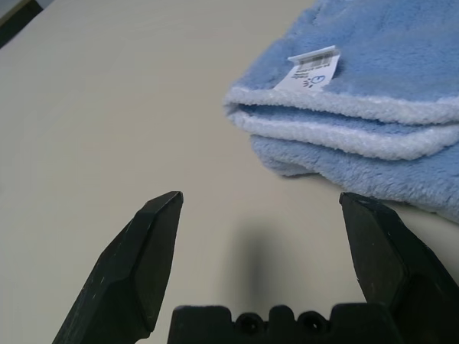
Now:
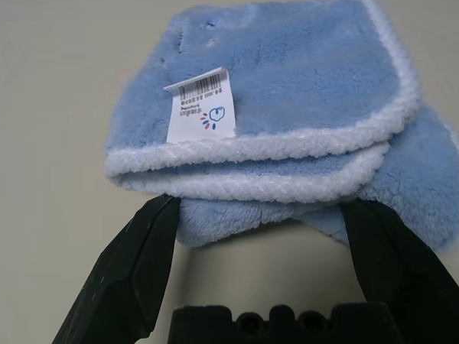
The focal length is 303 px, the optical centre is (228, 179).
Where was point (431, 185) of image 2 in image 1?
out of view
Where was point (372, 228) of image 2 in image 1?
on the gripper
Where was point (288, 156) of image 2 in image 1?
moved
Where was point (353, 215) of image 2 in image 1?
on the gripper
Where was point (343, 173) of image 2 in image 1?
moved
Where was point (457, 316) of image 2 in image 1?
on the gripper
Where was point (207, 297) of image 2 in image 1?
hidden
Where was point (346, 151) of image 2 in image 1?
moved
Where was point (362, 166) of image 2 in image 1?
moved
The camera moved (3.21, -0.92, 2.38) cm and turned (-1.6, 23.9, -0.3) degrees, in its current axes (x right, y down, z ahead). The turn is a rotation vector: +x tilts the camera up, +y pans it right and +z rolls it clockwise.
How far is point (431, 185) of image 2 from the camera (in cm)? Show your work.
Same point in image 1: out of view, so can't triangulate
Depth by eye ≈ 12.0 cm
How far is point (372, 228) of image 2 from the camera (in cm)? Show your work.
Same point in image 1: it moves with the camera, so can't triangulate
Depth by eye ≈ 9.4 cm
